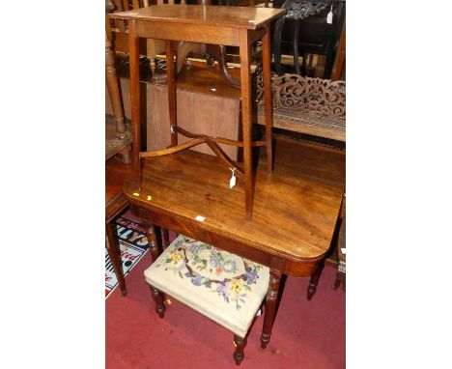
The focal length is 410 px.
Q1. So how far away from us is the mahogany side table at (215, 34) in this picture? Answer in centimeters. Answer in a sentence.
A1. The estimated depth of the mahogany side table at (215, 34) from the camera is 124.8 cm.

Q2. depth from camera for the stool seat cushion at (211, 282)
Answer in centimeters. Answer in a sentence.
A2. In this image, the depth of the stool seat cushion at (211, 282) is roughly 174.9 cm.

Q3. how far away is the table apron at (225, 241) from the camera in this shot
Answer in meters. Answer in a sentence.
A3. The table apron at (225, 241) lies at roughly 1.553 m from the camera.

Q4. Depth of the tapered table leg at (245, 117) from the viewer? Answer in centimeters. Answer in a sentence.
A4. The depth of the tapered table leg at (245, 117) is 135.0 cm.

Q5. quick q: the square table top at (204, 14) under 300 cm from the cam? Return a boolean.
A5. True

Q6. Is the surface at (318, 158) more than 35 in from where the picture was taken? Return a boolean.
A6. True

